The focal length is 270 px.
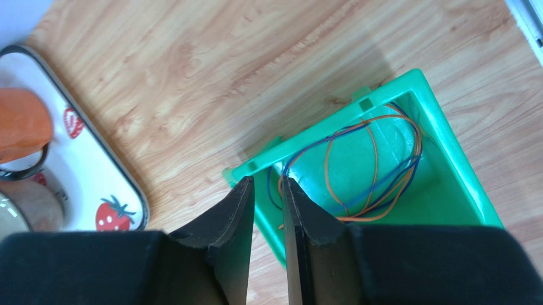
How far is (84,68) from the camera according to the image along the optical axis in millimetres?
311

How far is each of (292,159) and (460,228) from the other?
0.782 ft

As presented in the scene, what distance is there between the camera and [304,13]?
0.774 feet

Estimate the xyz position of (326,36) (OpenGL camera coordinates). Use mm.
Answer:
(51, 100, -236)

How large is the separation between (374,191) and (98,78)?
32.3 cm

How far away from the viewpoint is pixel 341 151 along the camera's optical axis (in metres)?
0.258

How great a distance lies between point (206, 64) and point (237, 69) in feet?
0.107

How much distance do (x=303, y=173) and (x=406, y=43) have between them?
5.70 inches

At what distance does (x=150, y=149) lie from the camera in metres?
0.318

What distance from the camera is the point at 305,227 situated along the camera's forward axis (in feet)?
0.259

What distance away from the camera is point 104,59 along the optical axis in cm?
30.0

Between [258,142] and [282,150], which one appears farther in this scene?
[258,142]

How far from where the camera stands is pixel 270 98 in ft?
0.867

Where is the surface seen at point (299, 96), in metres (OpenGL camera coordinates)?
(0.030, 0.051, -0.256)

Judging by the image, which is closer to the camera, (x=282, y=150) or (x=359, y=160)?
(x=282, y=150)

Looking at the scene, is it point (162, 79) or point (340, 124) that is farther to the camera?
point (162, 79)

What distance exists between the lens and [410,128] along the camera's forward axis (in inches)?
9.32

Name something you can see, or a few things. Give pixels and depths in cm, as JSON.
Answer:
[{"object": "cup", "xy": [22, 124], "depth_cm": 30.6}]
